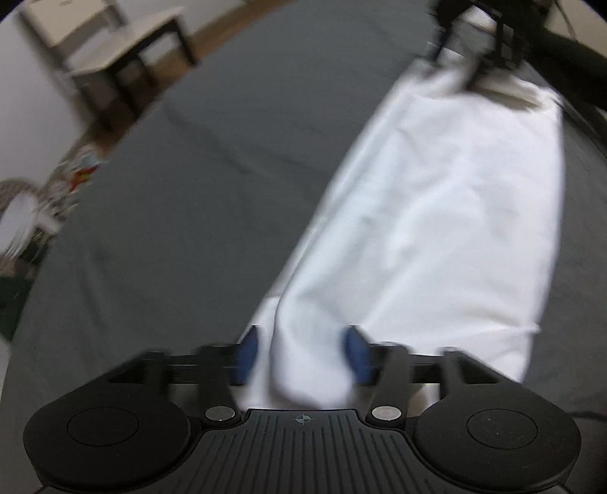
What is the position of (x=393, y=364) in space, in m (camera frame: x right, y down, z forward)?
(0.029, 0.034, 0.086)

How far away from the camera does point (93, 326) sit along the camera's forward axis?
0.652ft

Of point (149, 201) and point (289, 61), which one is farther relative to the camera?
point (289, 61)

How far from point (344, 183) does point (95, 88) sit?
1363mm

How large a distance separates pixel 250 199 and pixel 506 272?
215 mm

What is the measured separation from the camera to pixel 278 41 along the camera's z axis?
0.320 m

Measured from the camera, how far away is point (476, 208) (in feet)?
0.657

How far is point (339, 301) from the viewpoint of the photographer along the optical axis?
0.550 ft

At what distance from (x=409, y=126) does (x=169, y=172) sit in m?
0.234

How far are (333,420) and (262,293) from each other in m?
0.142

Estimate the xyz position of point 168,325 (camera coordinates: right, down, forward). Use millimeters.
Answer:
(-104, 49, 195)

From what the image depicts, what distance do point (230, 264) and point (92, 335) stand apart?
0.151 m

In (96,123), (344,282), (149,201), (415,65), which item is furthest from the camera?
(96,123)

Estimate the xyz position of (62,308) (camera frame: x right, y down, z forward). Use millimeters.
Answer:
(-246, 48, 207)

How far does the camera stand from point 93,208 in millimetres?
241

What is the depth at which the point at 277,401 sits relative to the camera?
152 millimetres

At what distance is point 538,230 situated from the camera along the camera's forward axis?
0.618 ft

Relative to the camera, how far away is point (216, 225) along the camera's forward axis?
21.9 centimetres

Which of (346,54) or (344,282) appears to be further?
(346,54)

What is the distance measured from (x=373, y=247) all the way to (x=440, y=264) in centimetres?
5.0

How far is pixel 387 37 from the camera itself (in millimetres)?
317

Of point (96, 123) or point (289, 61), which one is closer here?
point (289, 61)

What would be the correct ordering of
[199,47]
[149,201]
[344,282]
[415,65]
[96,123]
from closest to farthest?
[344,282], [149,201], [415,65], [96,123], [199,47]
